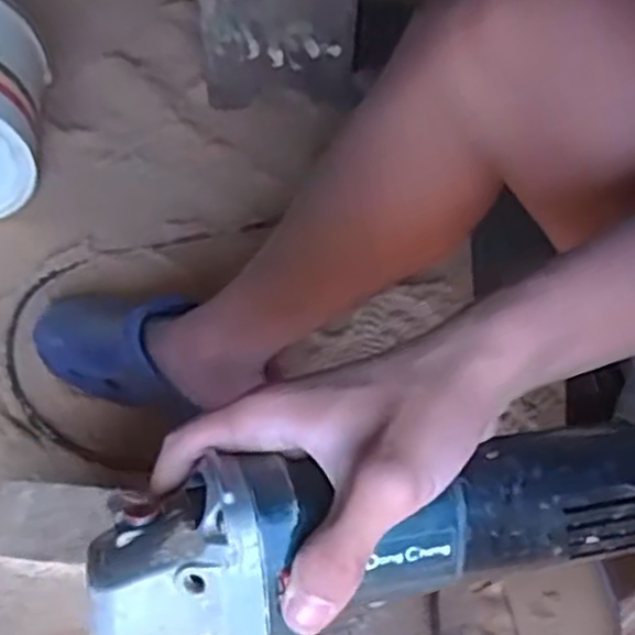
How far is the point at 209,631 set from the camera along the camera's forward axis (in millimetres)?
299

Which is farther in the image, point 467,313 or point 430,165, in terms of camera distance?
point 430,165

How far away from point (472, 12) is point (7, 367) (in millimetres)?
599

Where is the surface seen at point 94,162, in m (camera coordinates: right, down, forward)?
(-0.279, -0.186, 1.072)

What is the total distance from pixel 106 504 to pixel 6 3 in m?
0.70

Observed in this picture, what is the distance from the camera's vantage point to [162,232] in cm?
98.4

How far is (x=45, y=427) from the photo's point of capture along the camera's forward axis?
811 millimetres

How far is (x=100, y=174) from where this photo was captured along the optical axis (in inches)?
41.93

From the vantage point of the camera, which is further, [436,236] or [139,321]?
[139,321]

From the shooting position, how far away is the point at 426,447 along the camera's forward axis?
0.30m

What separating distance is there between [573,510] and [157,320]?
19.35 inches

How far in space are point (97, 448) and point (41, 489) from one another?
0.23 meters

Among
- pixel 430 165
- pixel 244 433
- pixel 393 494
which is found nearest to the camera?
pixel 393 494

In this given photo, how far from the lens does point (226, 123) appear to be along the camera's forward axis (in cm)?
114.0

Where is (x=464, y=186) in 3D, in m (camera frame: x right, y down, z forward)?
(0.093, -0.079, 0.543)

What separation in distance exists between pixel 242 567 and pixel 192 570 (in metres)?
0.02

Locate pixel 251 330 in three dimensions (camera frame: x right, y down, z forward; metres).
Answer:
(-0.056, 0.014, 0.702)

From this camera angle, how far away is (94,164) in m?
1.07

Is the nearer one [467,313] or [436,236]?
[467,313]

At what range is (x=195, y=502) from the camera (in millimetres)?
329

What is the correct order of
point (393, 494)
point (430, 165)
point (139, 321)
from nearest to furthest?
point (393, 494) → point (430, 165) → point (139, 321)

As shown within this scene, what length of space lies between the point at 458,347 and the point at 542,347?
0.111ft

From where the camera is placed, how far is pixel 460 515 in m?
0.33
